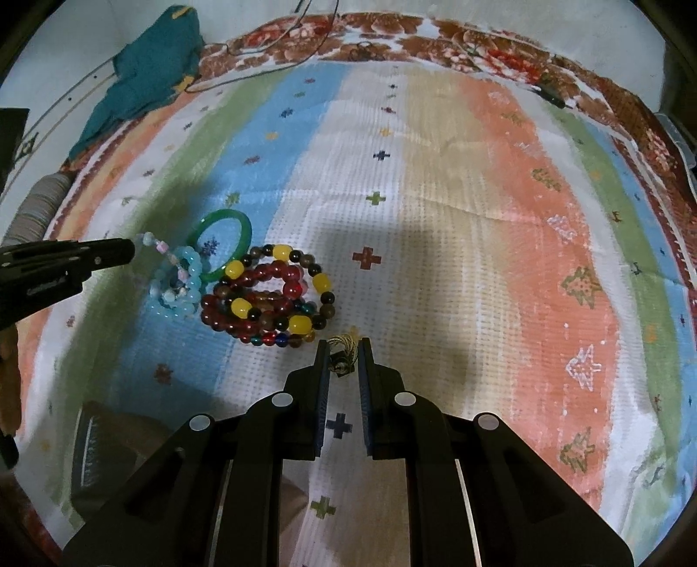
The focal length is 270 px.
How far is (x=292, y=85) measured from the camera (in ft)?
1.180

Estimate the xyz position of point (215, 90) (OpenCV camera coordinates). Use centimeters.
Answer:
(-28.1, -41.2, 40.5)

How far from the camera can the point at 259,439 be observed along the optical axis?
2.37 inches

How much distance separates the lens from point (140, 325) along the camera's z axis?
18.4cm

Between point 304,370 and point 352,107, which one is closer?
point 304,370

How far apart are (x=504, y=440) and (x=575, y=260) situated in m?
0.215

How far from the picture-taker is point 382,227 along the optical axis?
8.00 inches

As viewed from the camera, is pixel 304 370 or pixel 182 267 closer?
pixel 304 370

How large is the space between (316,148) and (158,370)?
0.857ft

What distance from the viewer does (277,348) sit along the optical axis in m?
0.171

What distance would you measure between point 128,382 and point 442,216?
30.1 centimetres

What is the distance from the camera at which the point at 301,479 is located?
132 millimetres

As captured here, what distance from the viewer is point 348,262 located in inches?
7.55

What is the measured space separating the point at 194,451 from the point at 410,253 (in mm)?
178

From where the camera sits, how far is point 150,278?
20.6cm

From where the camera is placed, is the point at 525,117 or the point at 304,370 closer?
the point at 304,370

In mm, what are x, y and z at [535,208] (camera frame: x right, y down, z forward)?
(181, -74, 205)
